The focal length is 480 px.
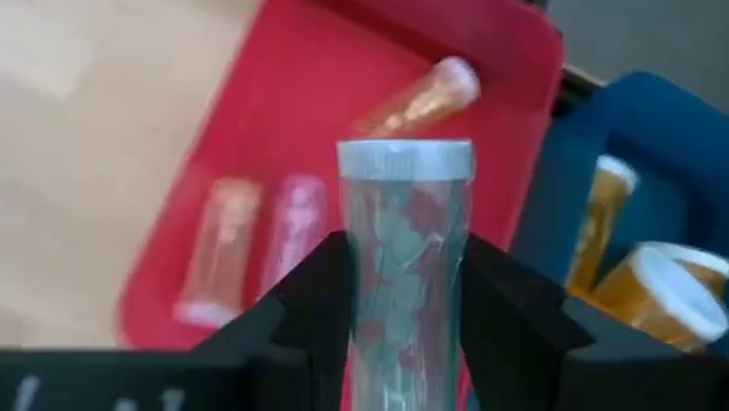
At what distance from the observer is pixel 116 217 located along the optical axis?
207mm

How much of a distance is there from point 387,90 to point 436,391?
184mm

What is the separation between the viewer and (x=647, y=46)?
1.268 meters

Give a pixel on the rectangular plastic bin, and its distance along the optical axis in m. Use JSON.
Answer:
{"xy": [321, 99], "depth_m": 0.242}

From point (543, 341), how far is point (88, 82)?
0.223m

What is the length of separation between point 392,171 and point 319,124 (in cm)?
15.6

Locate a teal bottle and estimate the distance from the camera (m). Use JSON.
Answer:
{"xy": [405, 288], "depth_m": 0.093}

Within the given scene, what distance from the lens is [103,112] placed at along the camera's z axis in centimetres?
21.1

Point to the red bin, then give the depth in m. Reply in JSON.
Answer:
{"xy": [321, 24], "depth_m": 0.246}

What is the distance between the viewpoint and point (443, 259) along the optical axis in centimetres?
9.4

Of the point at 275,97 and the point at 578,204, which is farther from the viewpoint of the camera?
the point at 275,97

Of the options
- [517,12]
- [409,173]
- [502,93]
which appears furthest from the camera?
[502,93]

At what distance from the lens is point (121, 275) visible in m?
0.204

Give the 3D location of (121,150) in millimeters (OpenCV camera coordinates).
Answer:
(-111, -25, 211)

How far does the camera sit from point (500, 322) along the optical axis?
7.7 cm

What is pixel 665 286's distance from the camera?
20.3 cm

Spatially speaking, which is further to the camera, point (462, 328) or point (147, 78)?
point (147, 78)

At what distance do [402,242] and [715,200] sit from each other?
264 millimetres

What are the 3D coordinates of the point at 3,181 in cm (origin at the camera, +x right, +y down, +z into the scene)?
(-15.5, -1.0, 19.8)

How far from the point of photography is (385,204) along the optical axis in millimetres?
92
